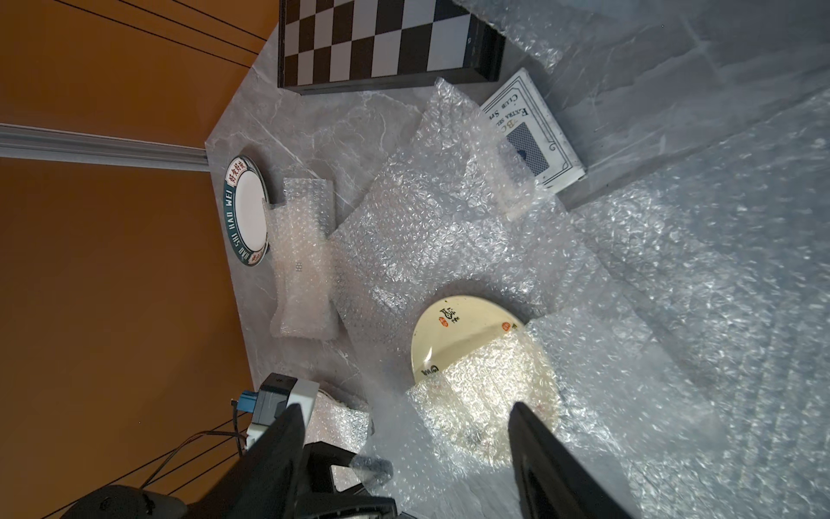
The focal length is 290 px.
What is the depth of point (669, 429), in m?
0.207
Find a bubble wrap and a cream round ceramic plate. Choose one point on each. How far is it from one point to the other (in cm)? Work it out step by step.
Bubble wrap: pixel (301, 220), depth ≈ 40.9 cm
Cream round ceramic plate: pixel (462, 321), depth ≈ 30.3 cm
Offset across the image ≈ 23.4 cm
Depth offset = 40.9 − 30.3 = 10.6 cm
Distance = √(offset across the image² + depth offset²) = √(23.4² + 10.6²) = 25.7 cm
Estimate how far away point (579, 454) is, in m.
0.249
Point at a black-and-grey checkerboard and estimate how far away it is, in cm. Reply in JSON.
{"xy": [350, 44], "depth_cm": 31.6}
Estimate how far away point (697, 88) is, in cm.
18.3
